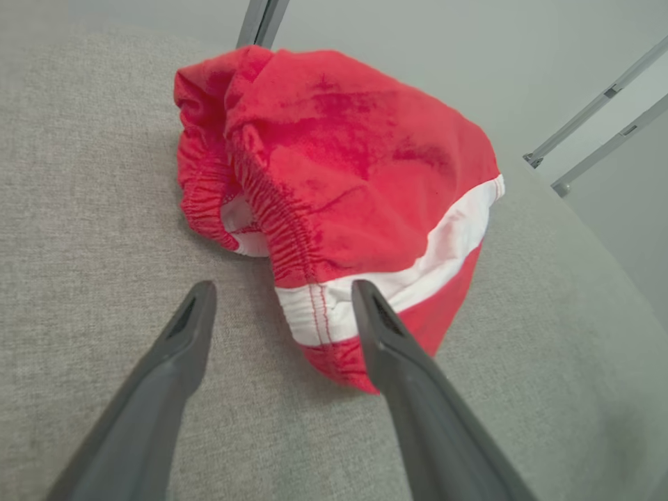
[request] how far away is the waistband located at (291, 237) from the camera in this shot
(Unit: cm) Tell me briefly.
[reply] Along the camera's viewing axis, the waistband located at (291, 237) is 12.0 centimetres out.
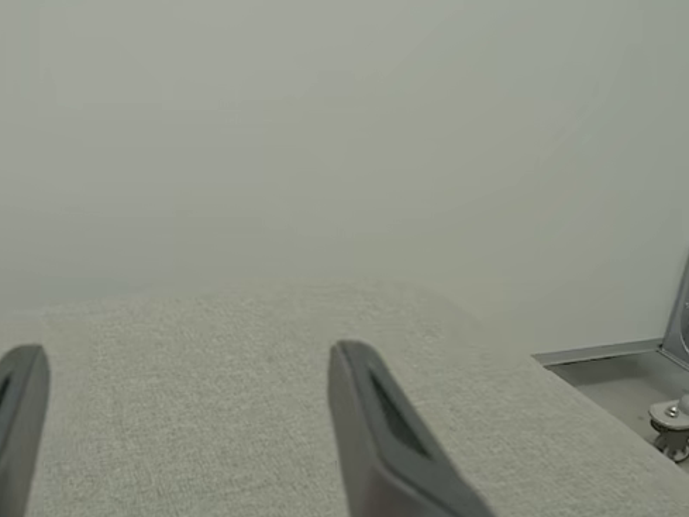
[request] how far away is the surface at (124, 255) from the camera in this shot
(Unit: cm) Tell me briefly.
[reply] Along the camera's viewing axis, the surface at (124, 255) is 70.3 centimetres out.
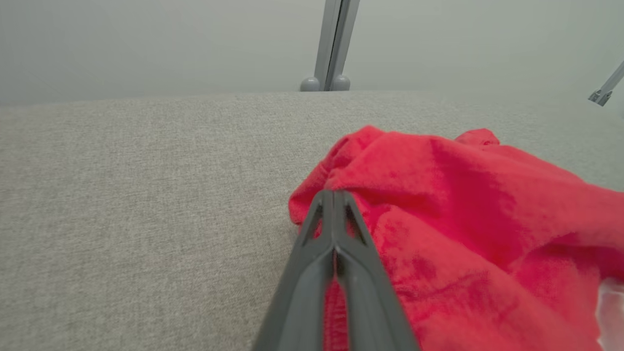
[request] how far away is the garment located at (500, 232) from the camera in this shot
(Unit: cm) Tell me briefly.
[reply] Along the camera's viewing axis, the garment located at (500, 232) is 12.0 centimetres out.
